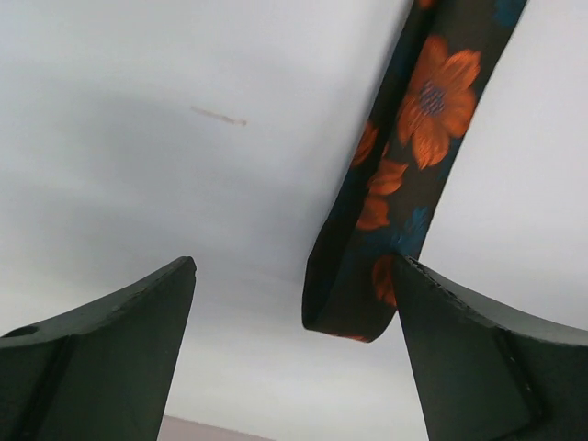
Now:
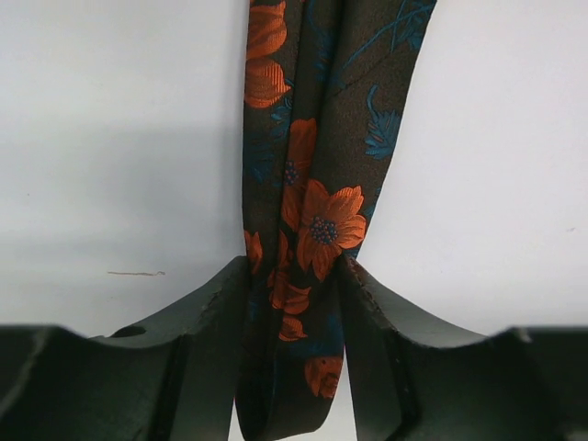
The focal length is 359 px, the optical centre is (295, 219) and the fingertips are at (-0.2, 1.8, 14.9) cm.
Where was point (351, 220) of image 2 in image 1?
[460, 95]
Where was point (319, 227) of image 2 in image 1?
[427, 95]
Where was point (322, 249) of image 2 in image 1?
[425, 122]
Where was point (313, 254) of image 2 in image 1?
[416, 125]
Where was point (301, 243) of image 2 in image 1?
[406, 110]
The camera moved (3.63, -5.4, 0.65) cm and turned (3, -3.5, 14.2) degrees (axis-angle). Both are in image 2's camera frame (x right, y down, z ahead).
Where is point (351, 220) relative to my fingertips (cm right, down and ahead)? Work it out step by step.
Match in image 1: (460, 95)
Lens distortion: small
Corrected for the turn = (460, 95) rotated by (-3, 3.5, -14.2) degrees = (450, 73)
Parallax in y = 73 - 220 = -147 px
Pixels from centre = 73 - 219 = -146 px
Depth = (focal length · move down - pixels from centre · move ahead) / parallax = (359 · (-5.4) - (-146) · 0.65) / (-147) = (-1938.6 - (-94.9)) / (-147) = -1843.7 / (-147) = 12.5 cm
Right of the camera = (x - centre x) · depth / focal length = (351 - 295) · 12.5 / 359 = 1.9 cm
Down from the camera = (y - centre y) · depth / focal length = (220 - 219) · 12.5 / 359 = 0.0 cm
Offset = (right, down, depth) - fingertips = (1.9, 0.0, 12.5) - (-0.2, 1.8, 14.9) = (2.1, -1.8, -2.4) cm
Between the fingers? no
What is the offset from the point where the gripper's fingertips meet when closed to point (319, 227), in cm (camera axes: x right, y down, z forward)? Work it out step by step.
Match in image 1: (427, 95)
Lens distortion: small
Corrected for the turn = (427, 95) rotated by (-3, 3.5, -14.2) degrees = (417, 82)
Parallax in y = 82 - 227 = -145 px
Pixels from centre = 82 - 219 = -137 px
Depth = (focal length · move down - pixels from centre · move ahead) / parallax = (359 · (-5.4) - (-137) · 0.65) / (-145) = (-1938.6 - (-89.05)) / (-145) = -1849.55 / (-145) = 12.8 cm
Right of the camera = (x - centre x) · depth / focal length = (319 - 295) · 12.8 / 359 = 0.9 cm
Down from the camera = (y - centre y) · depth / focal length = (227 - 219) · 12.8 / 359 = 0.3 cm
Offset = (right, down, depth) - fingertips = (0.9, 0.3, 12.8) - (-0.2, 1.8, 14.9) = (1.1, -1.5, -2.1) cm
Between the fingers? no
